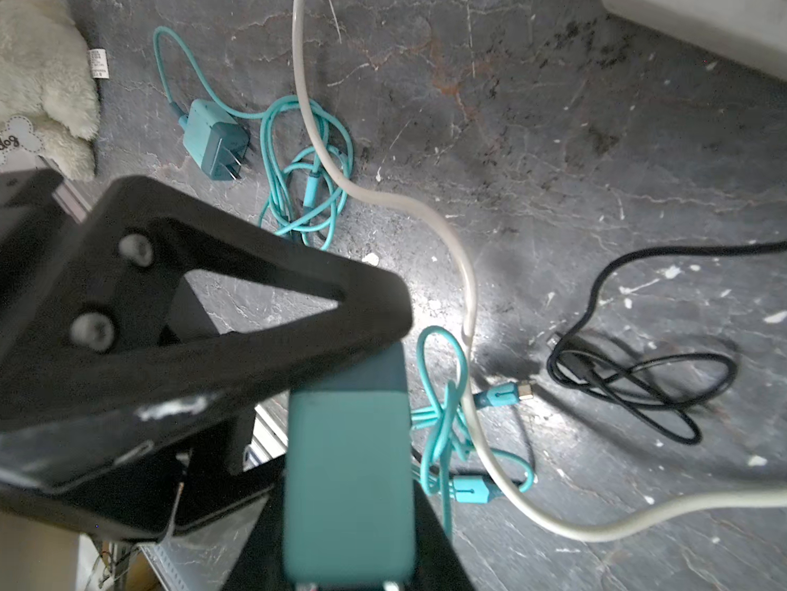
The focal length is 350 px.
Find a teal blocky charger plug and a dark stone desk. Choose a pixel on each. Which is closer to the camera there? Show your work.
Teal blocky charger plug: at (348, 468), depth ~ 7.6 cm
Dark stone desk: at (635, 138), depth ~ 15.3 cm
Depths: 7.6 < 15.3
Answer: teal blocky charger plug
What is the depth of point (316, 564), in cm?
7.1
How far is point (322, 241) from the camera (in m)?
0.263
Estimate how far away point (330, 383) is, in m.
0.081
